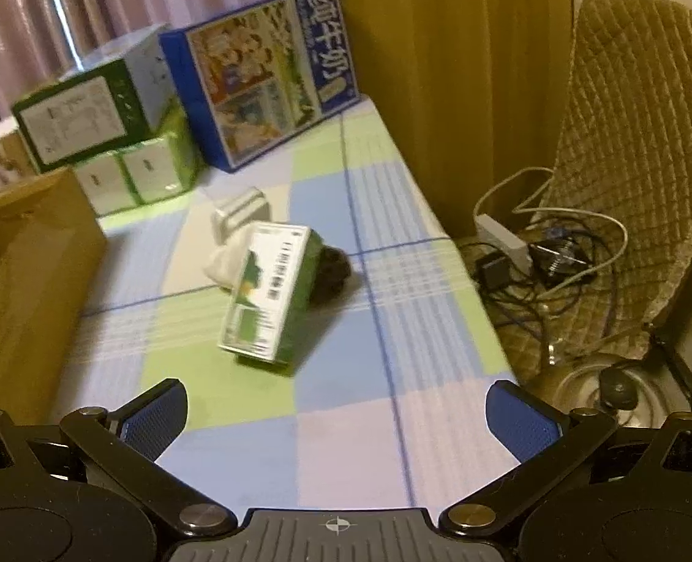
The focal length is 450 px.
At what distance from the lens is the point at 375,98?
2.653 feet

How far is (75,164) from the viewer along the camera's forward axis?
0.574m

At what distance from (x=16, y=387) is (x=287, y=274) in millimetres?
273

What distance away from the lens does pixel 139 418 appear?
0.302 feet

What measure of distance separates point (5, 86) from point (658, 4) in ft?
6.446

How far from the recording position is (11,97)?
1311 mm

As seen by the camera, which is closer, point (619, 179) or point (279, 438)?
point (279, 438)

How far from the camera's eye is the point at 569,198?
0.844 metres

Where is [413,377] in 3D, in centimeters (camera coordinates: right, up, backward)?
(5.2, -7.4, -34.5)

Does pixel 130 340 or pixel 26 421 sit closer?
pixel 26 421

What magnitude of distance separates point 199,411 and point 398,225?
277mm

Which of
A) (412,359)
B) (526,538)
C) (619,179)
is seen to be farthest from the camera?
(619,179)

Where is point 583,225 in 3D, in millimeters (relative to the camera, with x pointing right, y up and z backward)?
(475, 109, -827)

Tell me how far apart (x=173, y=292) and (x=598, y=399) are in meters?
0.478

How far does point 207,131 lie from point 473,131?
0.544m

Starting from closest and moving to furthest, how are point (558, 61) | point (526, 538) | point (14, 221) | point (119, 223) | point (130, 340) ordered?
point (526, 538) < point (130, 340) < point (14, 221) < point (119, 223) < point (558, 61)

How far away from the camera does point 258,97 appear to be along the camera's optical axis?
0.621m

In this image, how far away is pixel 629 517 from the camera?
51mm

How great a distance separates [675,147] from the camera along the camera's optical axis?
518 millimetres

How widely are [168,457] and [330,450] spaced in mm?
130

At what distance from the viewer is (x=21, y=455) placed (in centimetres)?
6.0

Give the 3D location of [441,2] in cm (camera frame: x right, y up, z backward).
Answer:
(17.5, 50.0, -70.5)

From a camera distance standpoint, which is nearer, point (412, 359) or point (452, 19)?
point (412, 359)
